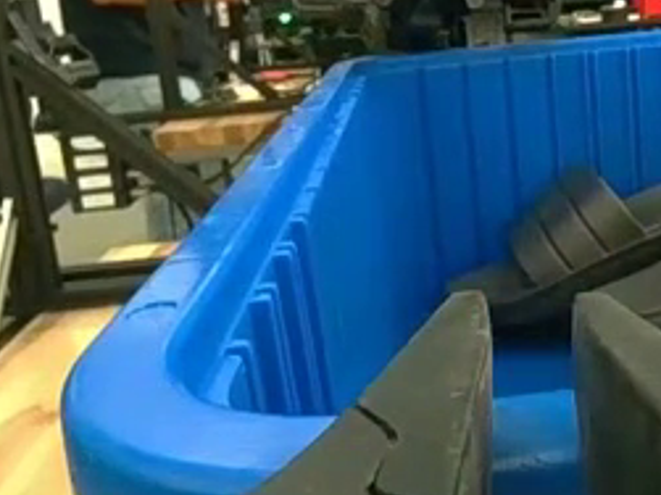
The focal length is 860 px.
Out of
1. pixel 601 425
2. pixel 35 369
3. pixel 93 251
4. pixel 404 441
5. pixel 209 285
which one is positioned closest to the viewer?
pixel 404 441

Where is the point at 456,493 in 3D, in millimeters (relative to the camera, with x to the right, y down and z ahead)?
(9, 18, 62)

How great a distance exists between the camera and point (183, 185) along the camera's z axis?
0.79 m

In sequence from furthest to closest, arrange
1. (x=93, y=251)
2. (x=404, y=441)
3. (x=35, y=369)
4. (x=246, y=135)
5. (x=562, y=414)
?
(x=246, y=135)
(x=93, y=251)
(x=35, y=369)
(x=562, y=414)
(x=404, y=441)

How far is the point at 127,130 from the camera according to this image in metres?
0.79

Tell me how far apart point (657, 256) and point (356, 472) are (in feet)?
1.70

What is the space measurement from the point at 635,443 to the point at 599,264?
48.2cm

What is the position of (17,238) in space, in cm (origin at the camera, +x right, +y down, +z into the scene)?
(-27.3, -1.0, 81.2)

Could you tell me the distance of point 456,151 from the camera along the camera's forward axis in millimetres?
641

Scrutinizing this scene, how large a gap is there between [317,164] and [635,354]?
0.760 ft

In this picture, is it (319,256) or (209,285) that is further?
(319,256)

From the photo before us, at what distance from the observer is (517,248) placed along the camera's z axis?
1.927ft

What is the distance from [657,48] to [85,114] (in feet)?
1.59

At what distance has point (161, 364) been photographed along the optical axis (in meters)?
0.14

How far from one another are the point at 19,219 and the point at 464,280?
1.361 ft

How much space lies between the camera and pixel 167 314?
0.528 ft

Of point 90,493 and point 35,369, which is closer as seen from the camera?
point 90,493

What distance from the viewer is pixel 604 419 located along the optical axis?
91mm

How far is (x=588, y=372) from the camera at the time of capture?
0.10 m

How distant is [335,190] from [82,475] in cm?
21.2

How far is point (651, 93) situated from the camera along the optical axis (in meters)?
0.62

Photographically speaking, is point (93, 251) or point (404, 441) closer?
point (404, 441)

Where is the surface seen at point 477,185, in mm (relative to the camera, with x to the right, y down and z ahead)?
(113, -47, 646)
